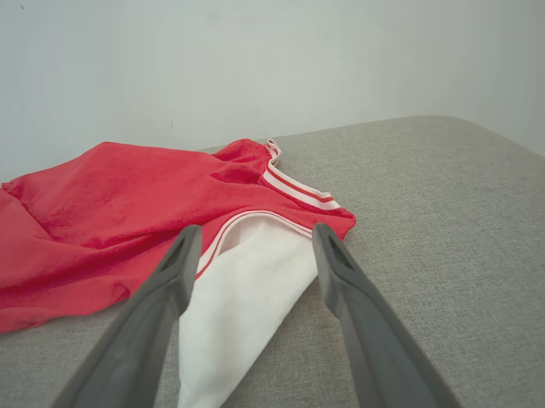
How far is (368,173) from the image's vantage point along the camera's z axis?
300 millimetres

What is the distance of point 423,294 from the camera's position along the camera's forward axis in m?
0.18

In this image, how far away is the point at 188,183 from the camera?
26.5cm

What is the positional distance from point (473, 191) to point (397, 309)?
0.15m

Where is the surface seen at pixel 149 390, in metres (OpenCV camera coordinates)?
(-0.029, 0.044, 0.061)

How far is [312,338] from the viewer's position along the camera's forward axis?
0.16m

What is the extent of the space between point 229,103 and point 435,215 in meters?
0.47

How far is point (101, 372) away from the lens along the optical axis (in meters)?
0.06

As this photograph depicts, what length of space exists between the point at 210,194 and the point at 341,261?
0.534 feet

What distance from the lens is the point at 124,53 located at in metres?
0.53

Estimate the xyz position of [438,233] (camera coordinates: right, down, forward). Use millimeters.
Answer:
(128, 23, 216)

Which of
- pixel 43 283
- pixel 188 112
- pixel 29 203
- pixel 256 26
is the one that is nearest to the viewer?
pixel 43 283

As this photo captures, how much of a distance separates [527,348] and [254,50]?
0.57 metres

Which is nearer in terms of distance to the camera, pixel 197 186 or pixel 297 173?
pixel 197 186

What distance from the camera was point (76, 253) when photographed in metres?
0.20

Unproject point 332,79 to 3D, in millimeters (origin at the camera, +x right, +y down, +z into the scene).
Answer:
(121, -250, 582)

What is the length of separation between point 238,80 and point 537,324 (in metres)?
0.57

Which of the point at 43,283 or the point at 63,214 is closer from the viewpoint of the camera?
the point at 43,283

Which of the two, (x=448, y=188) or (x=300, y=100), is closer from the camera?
(x=448, y=188)

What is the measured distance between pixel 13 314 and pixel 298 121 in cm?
56.0

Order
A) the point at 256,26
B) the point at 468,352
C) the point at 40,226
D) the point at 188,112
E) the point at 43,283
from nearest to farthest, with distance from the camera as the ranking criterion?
the point at 468,352
the point at 43,283
the point at 40,226
the point at 256,26
the point at 188,112

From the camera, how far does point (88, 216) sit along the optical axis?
0.840ft

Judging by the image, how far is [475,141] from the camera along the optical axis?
1.164 ft
